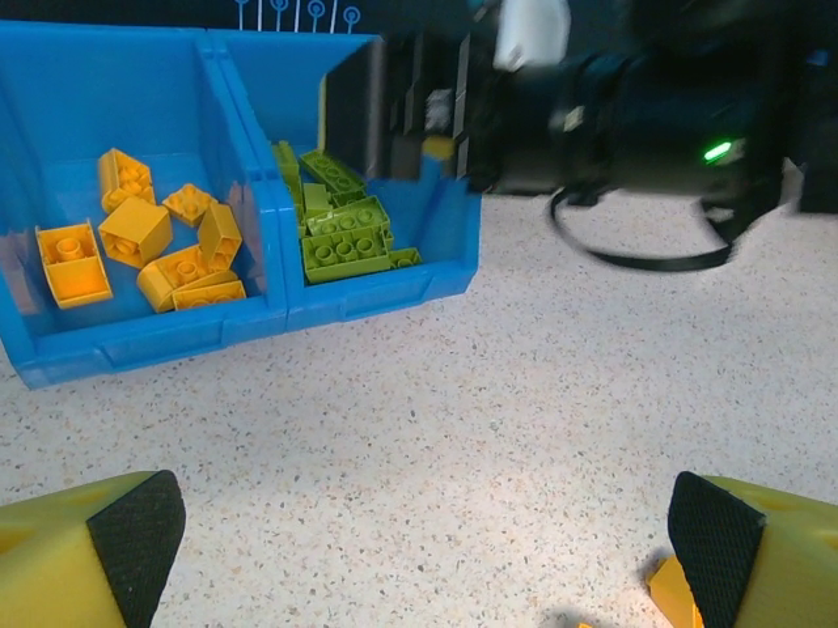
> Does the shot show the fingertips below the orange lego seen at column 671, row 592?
Nope.
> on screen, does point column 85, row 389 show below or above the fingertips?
Point column 85, row 389 appears above the fingertips in the picture.
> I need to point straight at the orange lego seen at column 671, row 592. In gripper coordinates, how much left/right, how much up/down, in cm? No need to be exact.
The in-plane displacement from the gripper axis to the orange lego seen at column 671, row 592 amounts to 16 cm to the right and 24 cm down.
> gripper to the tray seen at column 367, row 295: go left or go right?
Left, judging by the image.
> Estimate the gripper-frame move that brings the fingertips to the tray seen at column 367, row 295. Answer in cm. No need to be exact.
Measured from the fingertips in the gripper frame, the tray seen at column 367, row 295 lies 4 cm to the left, 8 cm down and 26 cm forward.
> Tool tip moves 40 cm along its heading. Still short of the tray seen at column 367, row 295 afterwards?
Nope
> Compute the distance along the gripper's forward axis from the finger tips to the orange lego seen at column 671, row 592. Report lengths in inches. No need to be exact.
Something like 6 in.
